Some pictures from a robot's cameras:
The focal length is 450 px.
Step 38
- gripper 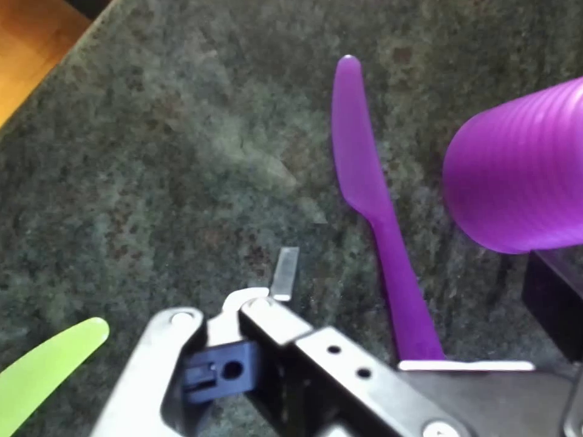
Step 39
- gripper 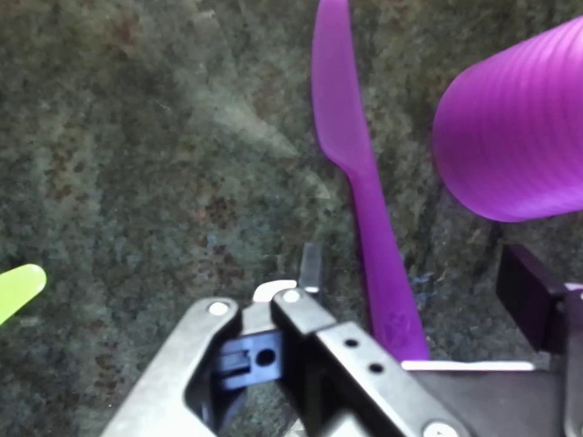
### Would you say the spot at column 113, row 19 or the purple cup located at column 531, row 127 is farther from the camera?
the spot at column 113, row 19

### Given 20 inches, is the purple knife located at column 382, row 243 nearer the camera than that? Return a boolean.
true

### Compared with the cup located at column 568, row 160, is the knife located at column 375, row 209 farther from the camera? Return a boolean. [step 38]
true

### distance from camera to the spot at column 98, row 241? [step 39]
roughly 7.3 inches

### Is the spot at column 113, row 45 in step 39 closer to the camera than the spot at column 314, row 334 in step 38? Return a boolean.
false

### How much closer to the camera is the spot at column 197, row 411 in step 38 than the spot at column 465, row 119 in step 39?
2.4 inches

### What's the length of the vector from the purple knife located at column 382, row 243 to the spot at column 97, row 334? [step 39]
roughly 4.8 inches

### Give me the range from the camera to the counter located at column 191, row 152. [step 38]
roughly 8.3 inches

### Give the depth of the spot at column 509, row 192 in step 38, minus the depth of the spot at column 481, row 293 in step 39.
-1.1 inches

